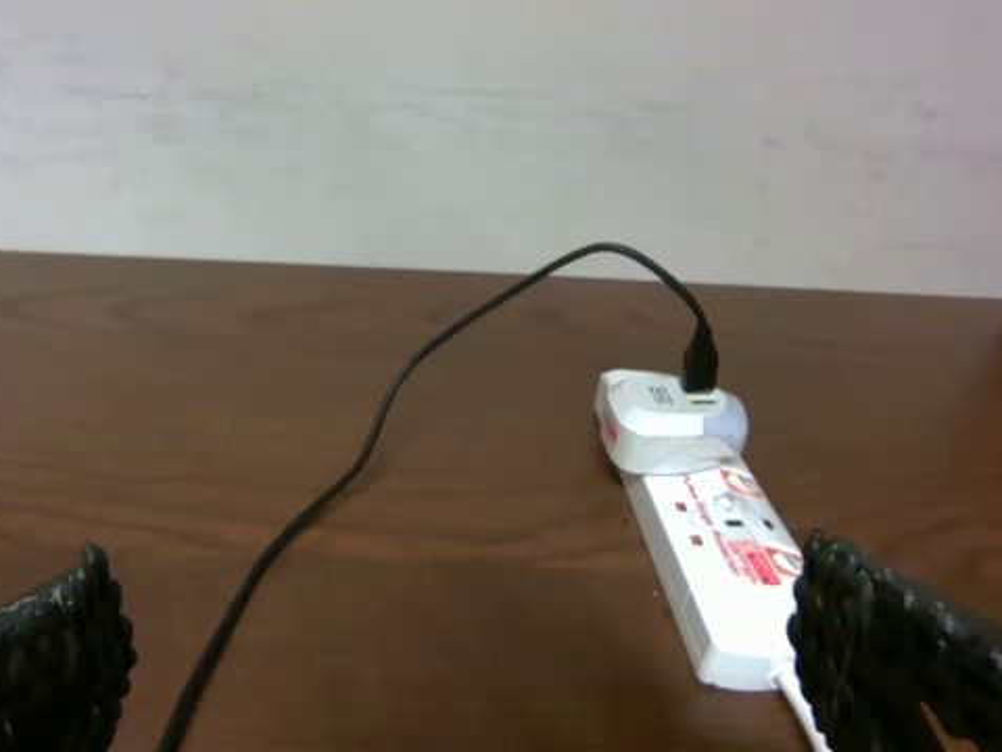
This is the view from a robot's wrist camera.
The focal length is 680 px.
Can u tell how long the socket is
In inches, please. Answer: 4.2 inches
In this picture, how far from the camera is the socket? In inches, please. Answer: 11.7 inches
